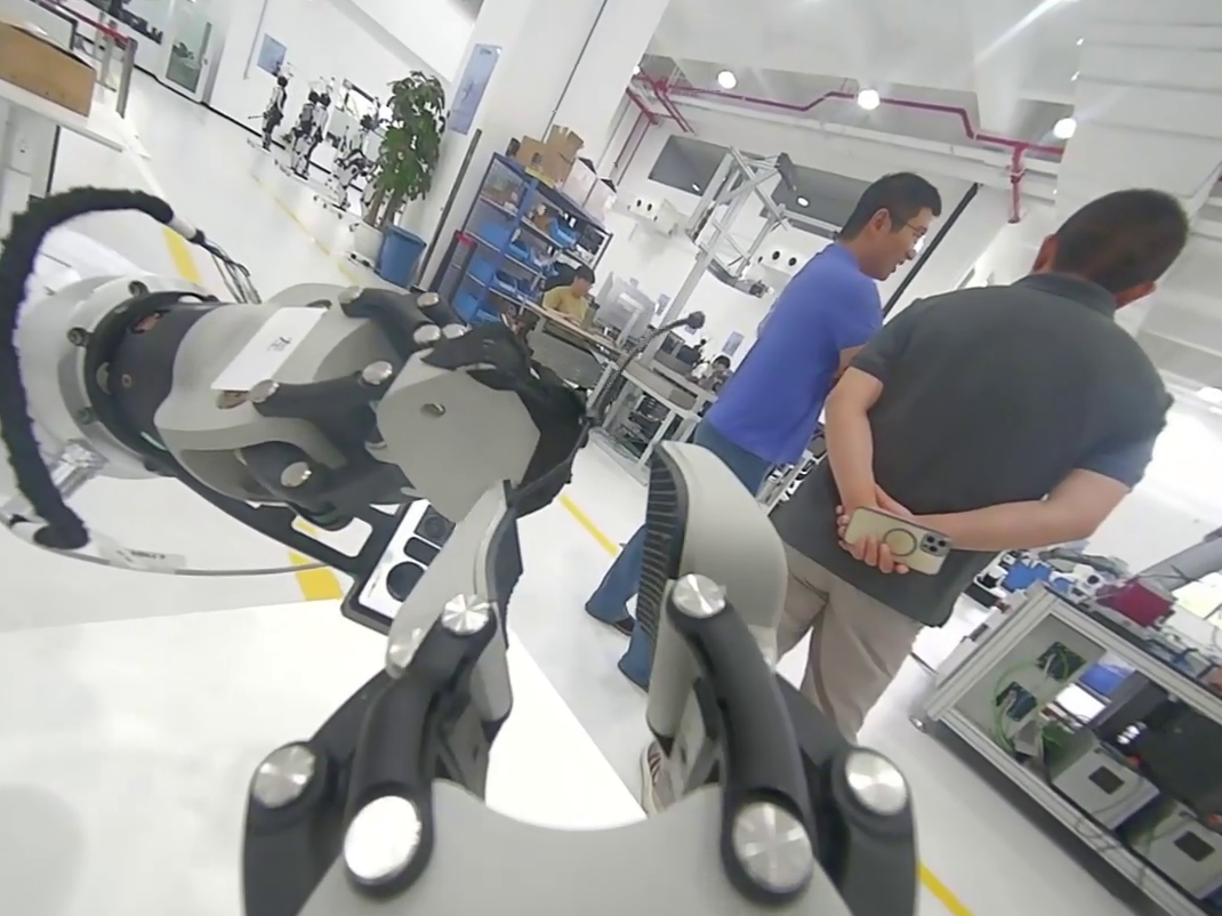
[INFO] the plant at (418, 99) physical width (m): 0.54
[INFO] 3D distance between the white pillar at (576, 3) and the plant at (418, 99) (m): 1.64
